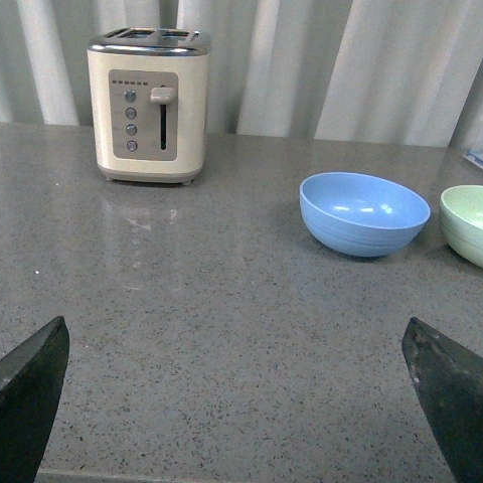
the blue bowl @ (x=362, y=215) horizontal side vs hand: right
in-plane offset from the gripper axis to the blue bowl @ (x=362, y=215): 192 mm to the right; 136 mm down
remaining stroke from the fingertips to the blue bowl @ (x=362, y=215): 352 mm
